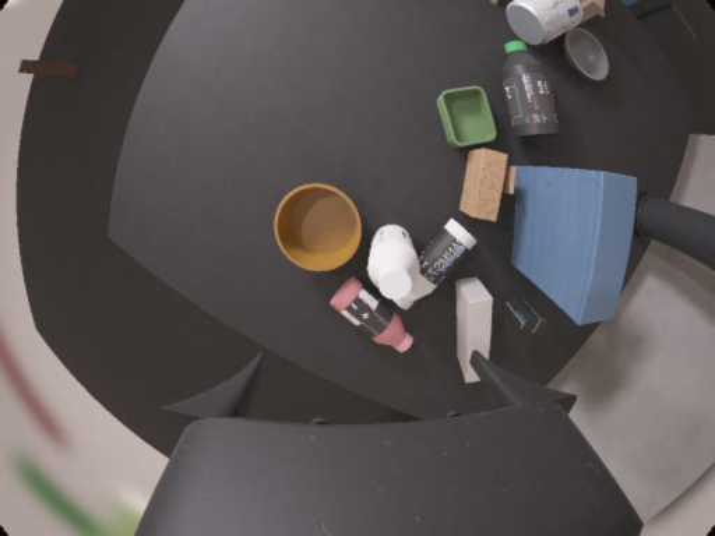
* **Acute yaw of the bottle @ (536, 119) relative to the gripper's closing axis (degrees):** 77
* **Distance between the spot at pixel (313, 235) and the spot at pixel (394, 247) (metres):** 0.147
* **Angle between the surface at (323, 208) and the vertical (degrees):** 90
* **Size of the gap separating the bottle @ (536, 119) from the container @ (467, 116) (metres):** 0.028
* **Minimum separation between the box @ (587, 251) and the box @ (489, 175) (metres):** 0.042
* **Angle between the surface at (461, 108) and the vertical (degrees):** 90
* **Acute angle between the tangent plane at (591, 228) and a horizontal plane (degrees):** 89
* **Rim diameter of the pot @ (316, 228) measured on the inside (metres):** 0.104
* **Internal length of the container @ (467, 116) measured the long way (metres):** 0.069
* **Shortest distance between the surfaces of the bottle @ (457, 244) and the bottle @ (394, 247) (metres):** 0.008
